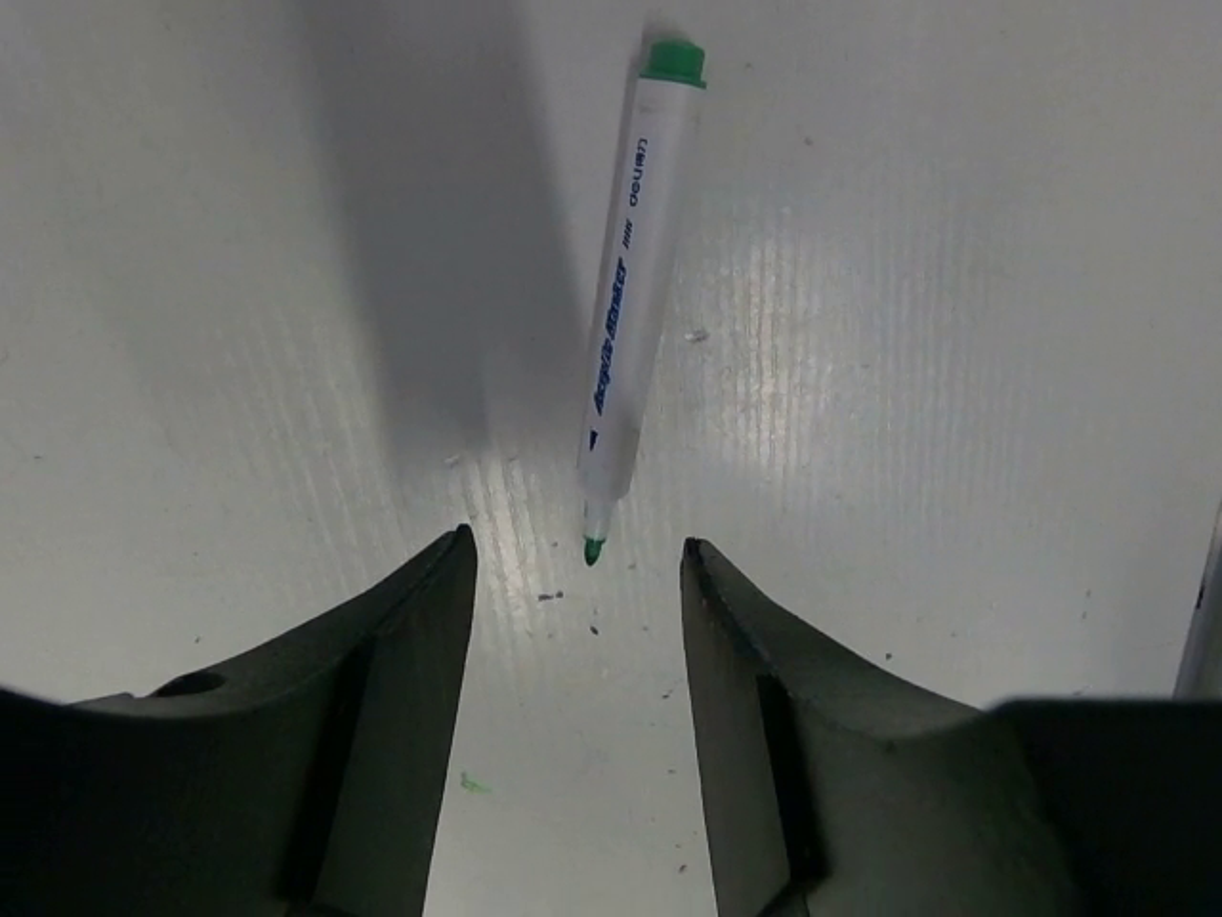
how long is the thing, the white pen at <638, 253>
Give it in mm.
114 mm
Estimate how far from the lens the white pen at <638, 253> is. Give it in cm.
15 cm
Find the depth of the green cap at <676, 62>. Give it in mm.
137 mm
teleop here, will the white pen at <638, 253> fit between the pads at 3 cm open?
yes
